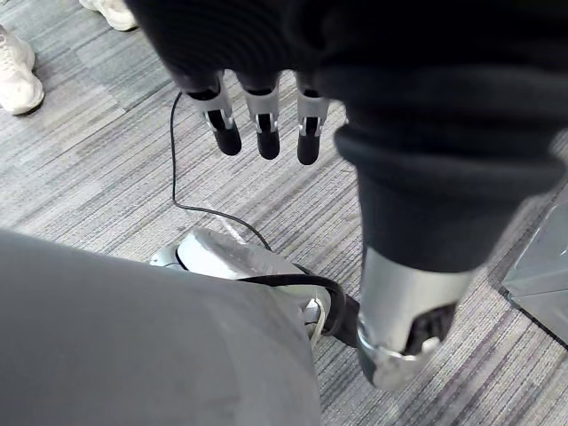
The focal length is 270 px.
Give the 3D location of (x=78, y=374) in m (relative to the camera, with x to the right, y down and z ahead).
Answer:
(-0.040, 0.029, 0.051)

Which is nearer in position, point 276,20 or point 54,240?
point 276,20

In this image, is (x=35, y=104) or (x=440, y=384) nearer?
(x=440, y=384)

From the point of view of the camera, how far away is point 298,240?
19.96 inches

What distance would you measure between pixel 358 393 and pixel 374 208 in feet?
1.495

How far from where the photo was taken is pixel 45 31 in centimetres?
74.8

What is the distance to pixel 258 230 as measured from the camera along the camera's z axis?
0.517m

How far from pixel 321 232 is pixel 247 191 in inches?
6.91

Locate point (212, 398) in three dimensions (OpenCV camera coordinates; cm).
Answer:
(-2.0, 4.6, 7.0)

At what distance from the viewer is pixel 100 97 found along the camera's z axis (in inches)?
25.55

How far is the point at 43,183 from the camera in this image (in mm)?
571

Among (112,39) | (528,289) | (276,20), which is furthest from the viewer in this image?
(112,39)

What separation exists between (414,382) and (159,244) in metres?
0.507

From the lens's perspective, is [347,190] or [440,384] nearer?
[440,384]

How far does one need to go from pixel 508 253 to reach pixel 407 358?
52.4cm

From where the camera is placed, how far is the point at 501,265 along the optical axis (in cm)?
48.2

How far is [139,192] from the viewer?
1.828 feet

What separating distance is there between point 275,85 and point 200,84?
42mm

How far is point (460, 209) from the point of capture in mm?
60

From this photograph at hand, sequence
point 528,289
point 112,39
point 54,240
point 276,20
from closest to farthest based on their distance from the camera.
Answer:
point 276,20 < point 528,289 < point 54,240 < point 112,39

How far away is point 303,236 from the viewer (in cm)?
50.9

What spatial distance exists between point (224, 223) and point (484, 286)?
0.488 metres

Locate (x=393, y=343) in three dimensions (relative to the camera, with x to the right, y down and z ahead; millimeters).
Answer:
(40, 46, 102)
